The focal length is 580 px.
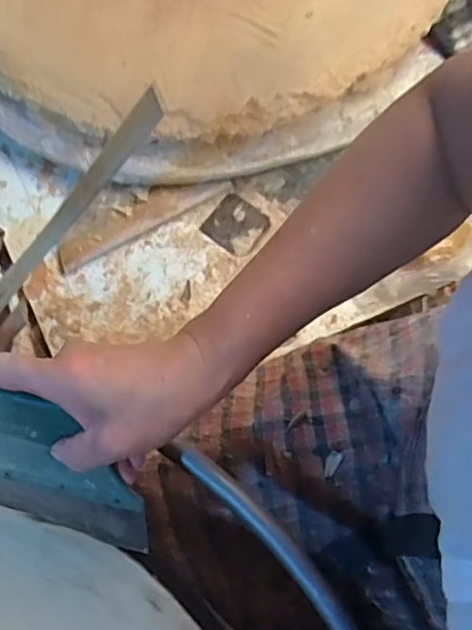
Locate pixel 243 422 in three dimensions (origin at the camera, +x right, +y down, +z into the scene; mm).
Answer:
(5, 102, 524)

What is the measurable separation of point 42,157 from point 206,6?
24.2 cm

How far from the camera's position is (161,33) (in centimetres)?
72.1

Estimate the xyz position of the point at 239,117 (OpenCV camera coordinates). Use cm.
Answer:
(-0.2, -19.6, 68.3)

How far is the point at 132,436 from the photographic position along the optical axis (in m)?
0.32

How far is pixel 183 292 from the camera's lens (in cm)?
68.0

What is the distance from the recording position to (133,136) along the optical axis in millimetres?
517

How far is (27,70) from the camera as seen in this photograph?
70.1 centimetres

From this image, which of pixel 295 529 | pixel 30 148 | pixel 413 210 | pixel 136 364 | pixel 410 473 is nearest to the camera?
pixel 136 364

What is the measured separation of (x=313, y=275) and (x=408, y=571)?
283 millimetres

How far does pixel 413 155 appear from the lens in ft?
1.19

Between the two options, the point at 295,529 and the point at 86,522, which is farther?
the point at 295,529

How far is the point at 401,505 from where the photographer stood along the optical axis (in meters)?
0.47

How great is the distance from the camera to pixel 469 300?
379mm

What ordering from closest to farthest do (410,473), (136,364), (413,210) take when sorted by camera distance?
(136,364) → (413,210) → (410,473)

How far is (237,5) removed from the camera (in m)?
0.73

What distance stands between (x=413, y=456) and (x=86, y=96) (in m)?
0.51

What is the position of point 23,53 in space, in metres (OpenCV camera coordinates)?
(-0.241, -0.276, 0.704)

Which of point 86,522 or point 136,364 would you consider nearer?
point 136,364

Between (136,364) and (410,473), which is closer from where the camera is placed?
(136,364)

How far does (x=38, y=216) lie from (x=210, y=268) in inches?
8.36

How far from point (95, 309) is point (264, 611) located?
383 millimetres

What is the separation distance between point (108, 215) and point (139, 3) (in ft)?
0.77
